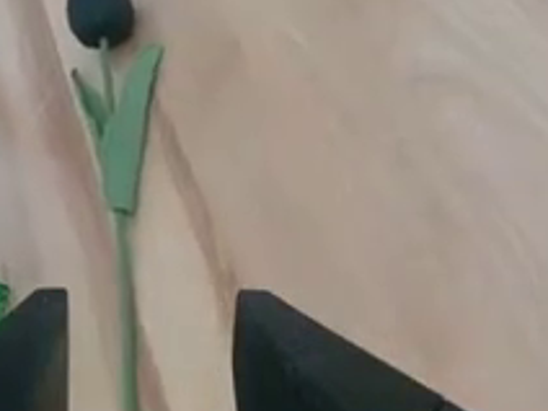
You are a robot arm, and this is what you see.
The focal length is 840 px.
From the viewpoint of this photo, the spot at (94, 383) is 0.36 m away.
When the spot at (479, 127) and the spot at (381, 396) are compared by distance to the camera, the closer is the spot at (381, 396).
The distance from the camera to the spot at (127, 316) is 0.36 m.
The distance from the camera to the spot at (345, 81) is 0.35 m.
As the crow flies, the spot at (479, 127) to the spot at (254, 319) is 0.23 m.
